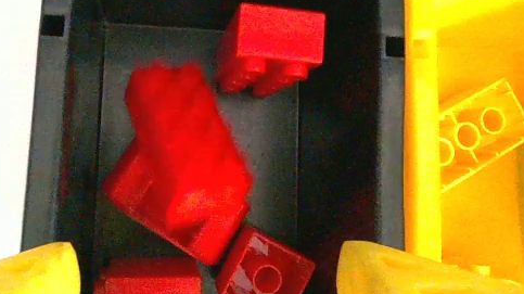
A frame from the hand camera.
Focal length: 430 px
### By how much should the gripper move forward to bring its tips level with the yellow bin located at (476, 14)? No need to be exact.
The yellow bin: 11 centimeters.

### What planar nudge makes the fingers point straight at the yellow bin? No need to be exact.
Approximately 11 centimeters to the right and 3 centimeters up.

